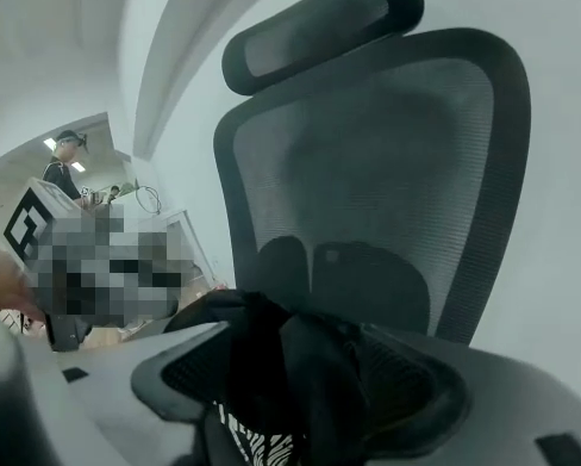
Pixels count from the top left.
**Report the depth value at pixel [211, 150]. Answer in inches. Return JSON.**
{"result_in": 25.2}

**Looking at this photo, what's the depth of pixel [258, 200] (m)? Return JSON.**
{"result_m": 0.363}

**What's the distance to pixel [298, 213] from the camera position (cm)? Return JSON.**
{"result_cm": 30.2}

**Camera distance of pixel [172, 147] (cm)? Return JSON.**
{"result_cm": 93.6}

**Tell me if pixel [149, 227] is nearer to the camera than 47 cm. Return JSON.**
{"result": false}

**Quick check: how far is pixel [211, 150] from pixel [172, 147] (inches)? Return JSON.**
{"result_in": 21.8}

